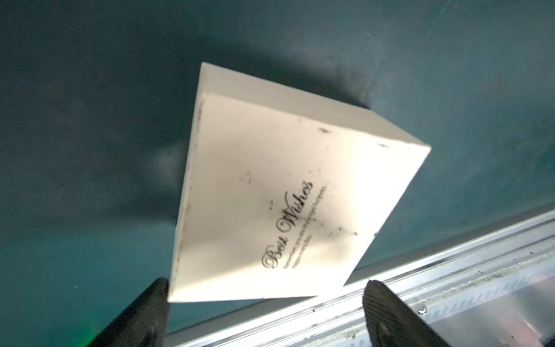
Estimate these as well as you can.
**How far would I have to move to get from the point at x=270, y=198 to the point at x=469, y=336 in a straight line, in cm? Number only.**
44.0

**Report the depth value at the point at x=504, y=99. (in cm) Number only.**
12.5

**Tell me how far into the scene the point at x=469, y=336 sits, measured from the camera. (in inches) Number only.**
13.7

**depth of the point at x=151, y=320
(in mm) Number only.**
81

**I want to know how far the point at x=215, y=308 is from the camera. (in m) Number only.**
0.168

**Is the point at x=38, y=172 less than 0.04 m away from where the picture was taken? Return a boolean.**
False

